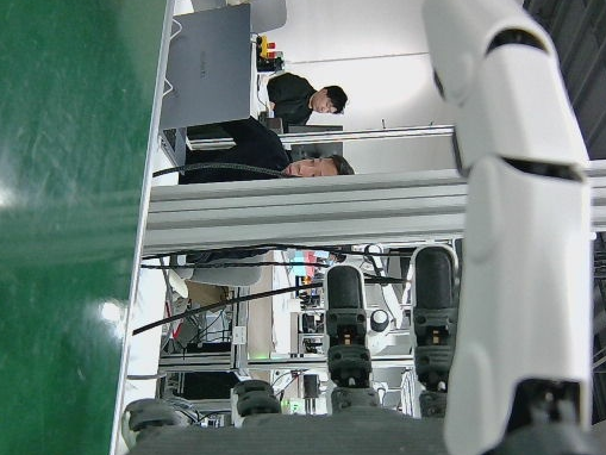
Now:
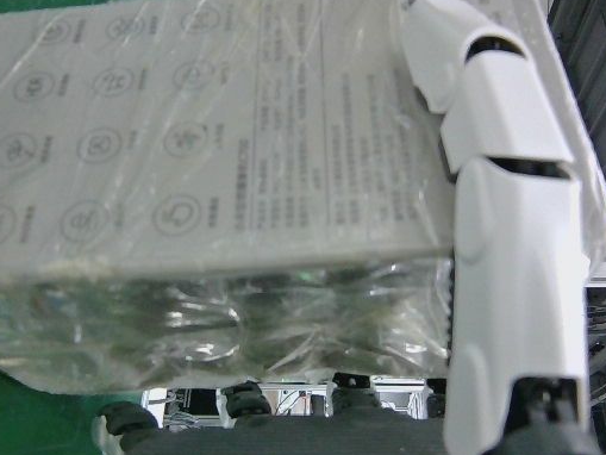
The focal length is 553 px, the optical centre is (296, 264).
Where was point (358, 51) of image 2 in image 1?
out of view
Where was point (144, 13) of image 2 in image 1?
out of view
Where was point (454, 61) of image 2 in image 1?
moved
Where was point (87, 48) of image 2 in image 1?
out of view
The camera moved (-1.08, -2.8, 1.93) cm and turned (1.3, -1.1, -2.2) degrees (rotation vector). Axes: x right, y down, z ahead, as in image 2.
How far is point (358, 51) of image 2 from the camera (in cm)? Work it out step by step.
Match in image 1: out of view, so can't triangulate
Estimated depth ≈ 13.1 cm
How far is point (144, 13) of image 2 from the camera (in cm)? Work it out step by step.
Match in image 1: out of view, so can't triangulate
Estimated depth ≈ 14.7 cm
